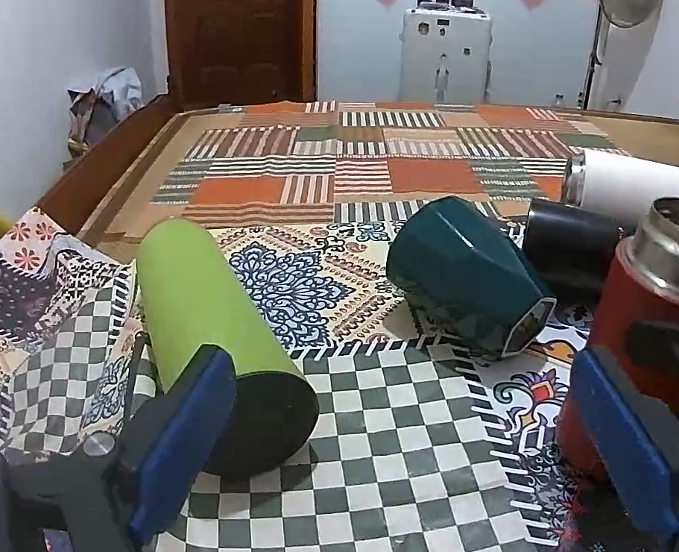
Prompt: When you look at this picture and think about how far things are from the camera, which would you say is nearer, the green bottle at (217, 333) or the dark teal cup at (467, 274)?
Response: Looks like the green bottle.

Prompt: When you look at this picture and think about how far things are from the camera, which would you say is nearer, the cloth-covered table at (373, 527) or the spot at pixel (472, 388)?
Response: Looks like the cloth-covered table at (373, 527).

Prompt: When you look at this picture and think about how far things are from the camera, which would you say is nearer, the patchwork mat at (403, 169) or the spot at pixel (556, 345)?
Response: Looks like the spot at pixel (556, 345).

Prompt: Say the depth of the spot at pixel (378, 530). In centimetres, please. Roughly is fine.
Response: 18 centimetres, roughly.

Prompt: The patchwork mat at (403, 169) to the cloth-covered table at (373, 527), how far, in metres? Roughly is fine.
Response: Just about 0.83 metres.

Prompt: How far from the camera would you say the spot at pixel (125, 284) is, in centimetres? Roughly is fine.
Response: It's 36 centimetres away.

